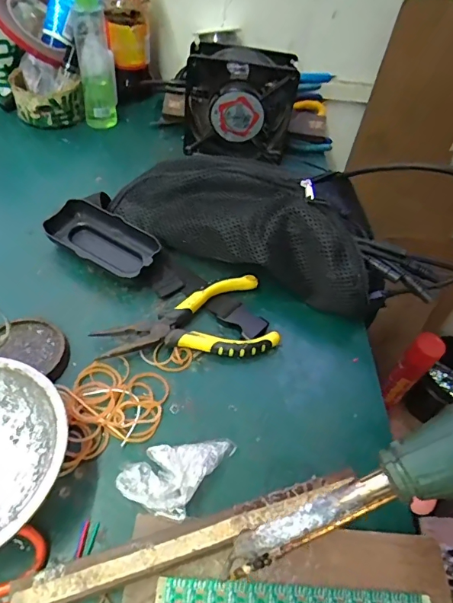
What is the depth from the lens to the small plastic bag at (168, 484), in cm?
29.1
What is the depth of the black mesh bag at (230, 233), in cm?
40.0
